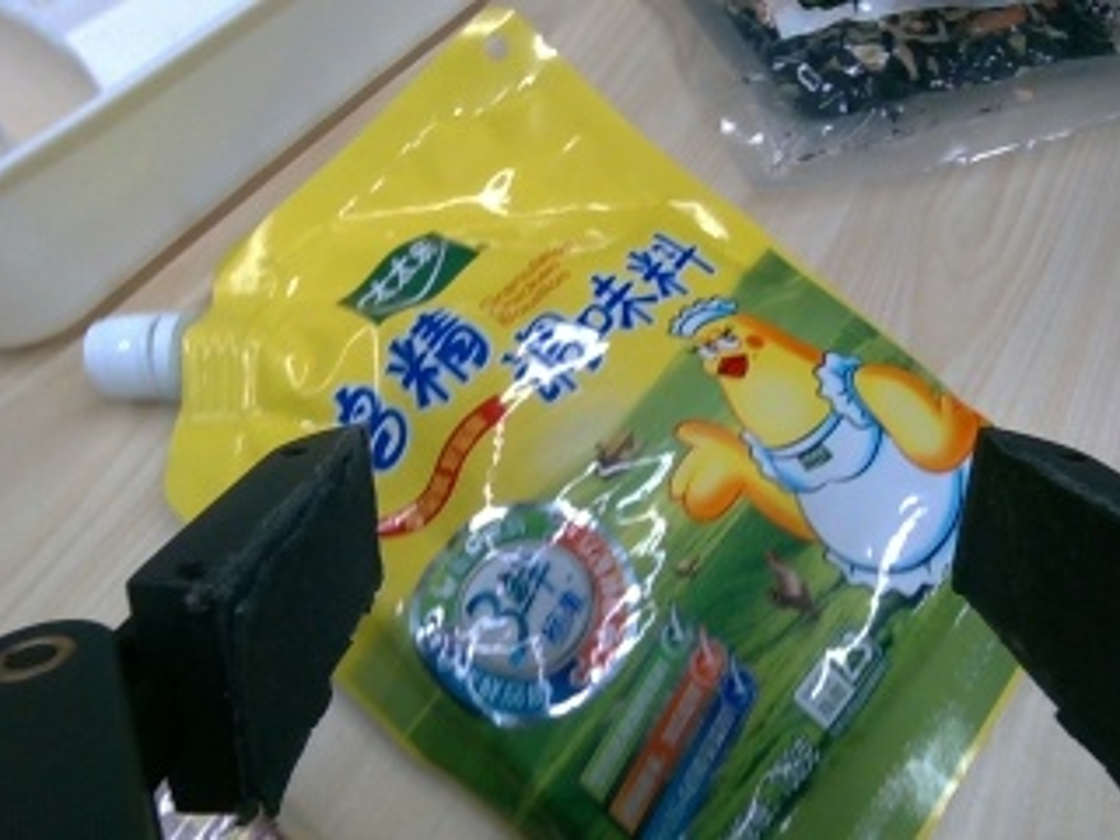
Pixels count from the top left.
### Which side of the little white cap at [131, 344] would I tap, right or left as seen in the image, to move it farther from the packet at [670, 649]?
Right

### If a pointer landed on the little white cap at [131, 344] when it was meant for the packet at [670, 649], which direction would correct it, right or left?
Right

